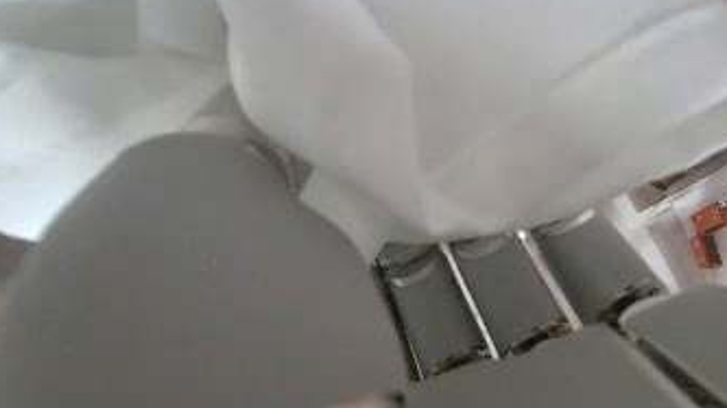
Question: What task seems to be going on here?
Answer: It looks like a white cloth is being handled, though the exact task isn't clear.

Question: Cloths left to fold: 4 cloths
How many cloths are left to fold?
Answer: There are 4 cloths left to fold.

Question: please estimate depth for the spot at pixel 313,73
I need it in mm.
Answer: 74

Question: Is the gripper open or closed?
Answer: I can't tell from this view, because the gripper's fingers can't be clearly made out.

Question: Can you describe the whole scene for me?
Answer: A bunched white cloth or sheet-like material fills the top of the view, with a large rounded grey shape in front of it at the left. Below the cloth are several flat grey panels separated by pale strips, and some reddish-orange objects show at the right edge. The picture is tilted and somewhat blurry.

Question: Depth to the spot at pixel 402,145, please. I need it in mm.
Answer: 78

Question: the depth at the spot at pixel 3,9 (mm)?
Answer: 84

Question: Is the separation between the bunched cloth at 453,33 and the camera under 55 millimetres? (Y/N)
Answer: N.

